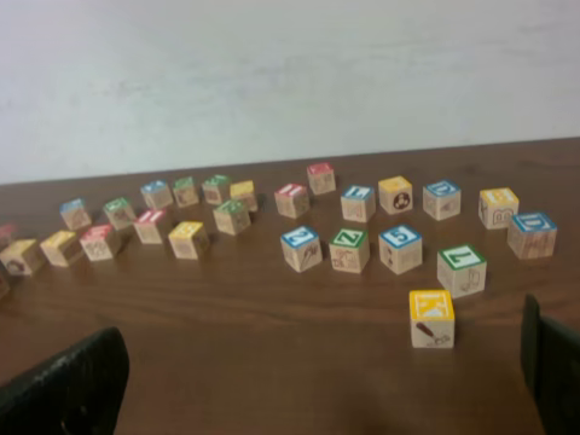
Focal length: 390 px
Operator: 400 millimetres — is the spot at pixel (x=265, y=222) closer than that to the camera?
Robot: no
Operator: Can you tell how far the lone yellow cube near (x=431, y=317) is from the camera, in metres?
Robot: 0.274 metres or so.
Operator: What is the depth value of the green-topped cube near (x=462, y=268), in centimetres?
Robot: I'd say 31.0 centimetres.
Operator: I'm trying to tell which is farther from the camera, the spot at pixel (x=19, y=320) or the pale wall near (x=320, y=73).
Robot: That's the pale wall near (x=320, y=73).
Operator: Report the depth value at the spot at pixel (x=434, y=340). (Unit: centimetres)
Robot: The depth is 28.2 centimetres.
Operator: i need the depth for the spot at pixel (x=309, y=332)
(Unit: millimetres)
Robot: Around 324 millimetres.
